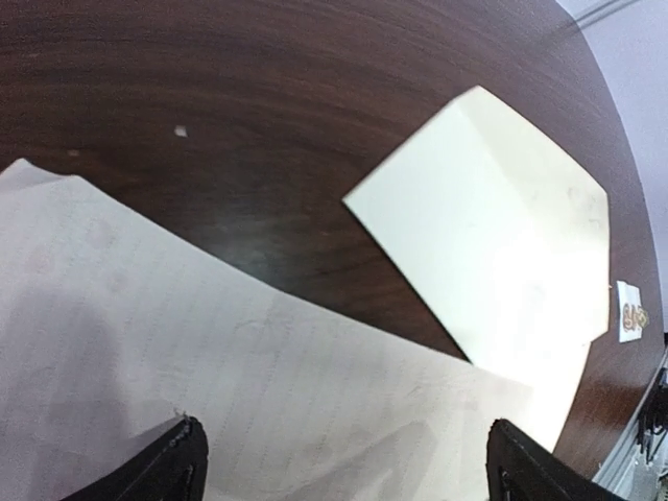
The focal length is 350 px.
Q1. For alignment with the sheet located at (130, 331), would you move the gripper left or right?
A1. left

Q2. Teleop check: in the wrist view, should I jog up or down to line up with the sheet located at (130, 331), and how far, in inches?
A2. 1 inch up

